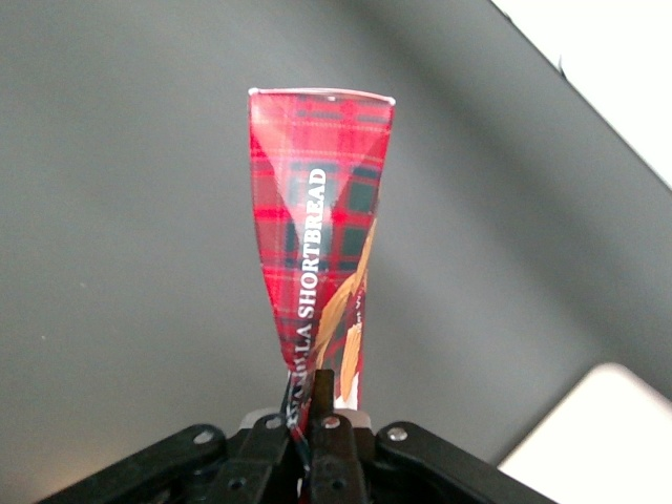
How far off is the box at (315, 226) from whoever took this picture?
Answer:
10.8 cm
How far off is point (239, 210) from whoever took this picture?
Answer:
57.6 cm
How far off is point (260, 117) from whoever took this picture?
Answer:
10.9 cm
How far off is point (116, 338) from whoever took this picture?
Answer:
62.5 cm
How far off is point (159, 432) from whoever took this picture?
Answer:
64.7 cm
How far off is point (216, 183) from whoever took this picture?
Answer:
57.1 cm
